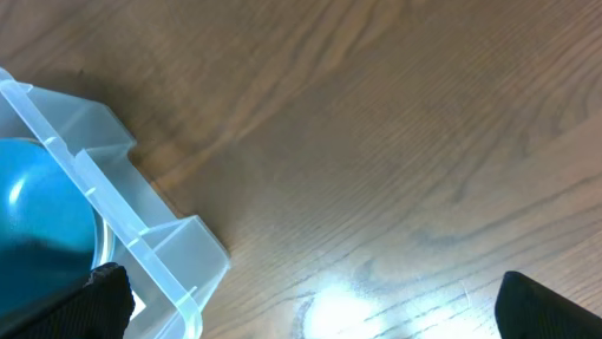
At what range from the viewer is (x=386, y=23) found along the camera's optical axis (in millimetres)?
364

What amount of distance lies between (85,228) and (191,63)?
210 millimetres

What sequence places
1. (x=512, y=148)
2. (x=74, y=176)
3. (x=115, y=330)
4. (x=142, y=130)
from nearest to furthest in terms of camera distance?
1. (x=115, y=330)
2. (x=74, y=176)
3. (x=512, y=148)
4. (x=142, y=130)

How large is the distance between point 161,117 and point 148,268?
0.18 meters

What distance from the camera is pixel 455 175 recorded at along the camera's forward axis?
369 mm

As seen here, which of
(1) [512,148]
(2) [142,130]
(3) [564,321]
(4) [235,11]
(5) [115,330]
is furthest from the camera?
(2) [142,130]

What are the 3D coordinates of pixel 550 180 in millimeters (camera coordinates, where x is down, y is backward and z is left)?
(10, -354, -235)

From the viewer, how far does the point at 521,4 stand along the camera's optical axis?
0.34 meters

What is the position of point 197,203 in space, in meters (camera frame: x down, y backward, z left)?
(0.037, -0.418, 0.112)

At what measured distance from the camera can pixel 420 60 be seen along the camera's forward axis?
1.188ft

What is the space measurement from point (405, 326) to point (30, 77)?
495mm

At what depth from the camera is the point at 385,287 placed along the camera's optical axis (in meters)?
0.39

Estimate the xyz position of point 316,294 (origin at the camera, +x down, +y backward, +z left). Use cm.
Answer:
(13.2, -40.6, -1.7)

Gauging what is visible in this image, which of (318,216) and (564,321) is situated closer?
(564,321)

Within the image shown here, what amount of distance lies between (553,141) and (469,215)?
0.338ft

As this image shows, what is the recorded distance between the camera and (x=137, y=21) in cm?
40.6

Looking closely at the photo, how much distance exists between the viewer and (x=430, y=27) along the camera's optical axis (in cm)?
35.7

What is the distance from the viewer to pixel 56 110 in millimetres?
322

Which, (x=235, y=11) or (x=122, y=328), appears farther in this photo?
(x=235, y=11)

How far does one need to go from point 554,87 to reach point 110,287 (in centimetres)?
39.1

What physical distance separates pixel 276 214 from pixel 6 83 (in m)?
0.26

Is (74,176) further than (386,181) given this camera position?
No

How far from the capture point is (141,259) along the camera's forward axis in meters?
0.29
